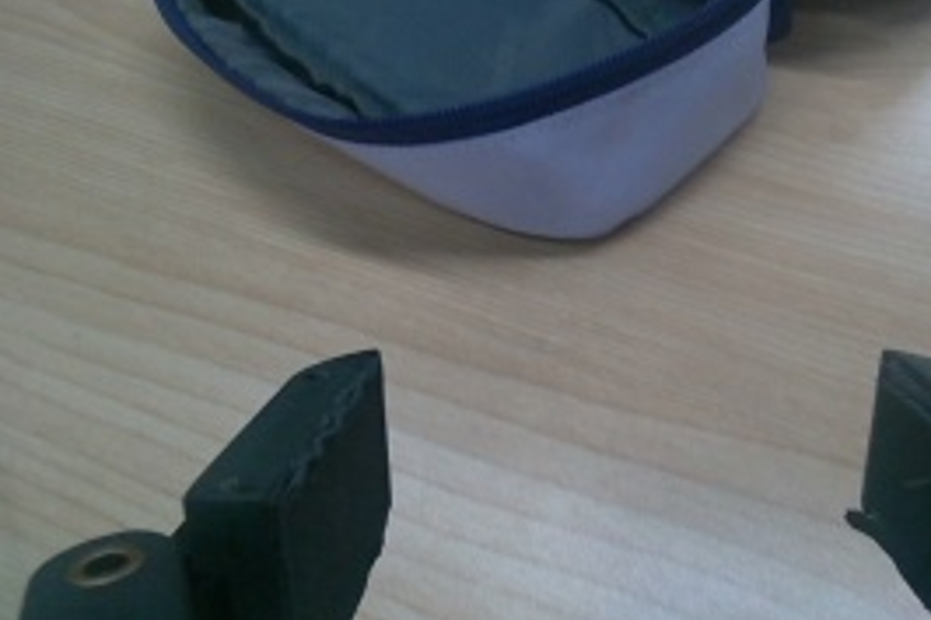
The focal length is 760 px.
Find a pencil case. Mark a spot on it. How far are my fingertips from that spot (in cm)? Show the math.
Where the fingertips would meet: pixel (622, 401), depth ≈ 11.2 cm
Pencil case: pixel (495, 47), depth ≈ 24.4 cm
Forward = object depth − fingertip depth = 24.4 − 11.2 = 13.2 cm
Right of the fingertips ≈ -3.0 cm
Down from the fingertips ≈ -10.6 cm
Straight-line distance = √(forward² + right² + down²) = √(13.2² + (-3.0)² + (-10.6)²) = 17.2 cm
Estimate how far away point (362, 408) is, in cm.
8.7
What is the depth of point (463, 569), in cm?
15.3
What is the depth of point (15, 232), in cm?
22.7
